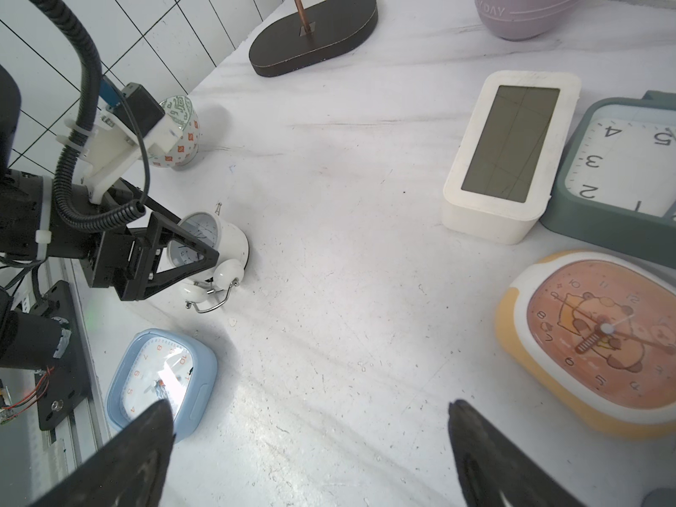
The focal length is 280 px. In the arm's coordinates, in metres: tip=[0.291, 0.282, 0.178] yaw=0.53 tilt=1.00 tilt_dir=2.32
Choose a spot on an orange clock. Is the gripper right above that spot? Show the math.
Orange clock: pixel (615, 340)
Spot straight below the gripper: (374, 418)
Error right in the picture ≈ 0.156 m
Error up in the picture ≈ 0.041 m
Picture right, in the arm's axes = (cos(yaw), sin(yaw)) = (cos(0.53), sin(0.53)) = (0.863, 0.506)
Picture up, in the arm's axes = (-sin(yaw), cos(yaw)) = (-0.506, 0.863)
Move = error right × picture right + error up × picture up = 0.156 × (0.863, 0.506) + 0.041 × (-0.506, 0.863) = (0.114, 0.114) m
Goal = tip + move = (0.291, 0.282) + (0.114, 0.114) = (0.405, 0.396) m
Length of the move = √(0.114² + 0.114²) = 0.161 m
Lined up (within 0.02 m)? 0.161 ≥ 0.02, so no
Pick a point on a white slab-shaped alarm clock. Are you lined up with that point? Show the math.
White slab-shaped alarm clock: pixel (497, 191)
Spot straight below the gripper: (374, 418)
Error right in the picture ≈ 0.118 m
Error up in the picture ≈ 0.150 m
Picture right, in the arm's axes = (cos(yaw), sin(yaw)) = (cos(0.53), sin(0.53)) = (0.863, 0.506)
Picture up, in the arm's axes = (-sin(yaw), cos(yaw)) = (-0.506, 0.863)
Move = error right × picture right + error up × picture up = 0.118 × (0.863, 0.506) + 0.150 × (-0.506, 0.863) = (0.026, 0.189) m
Goal = tip + move = (0.291, 0.282) + (0.026, 0.189) = (0.317, 0.471) m
Length of the move = √(0.026² + 0.189²) = 0.191 m
Lined up (within 0.02 m)? 0.191 ≥ 0.02, so no
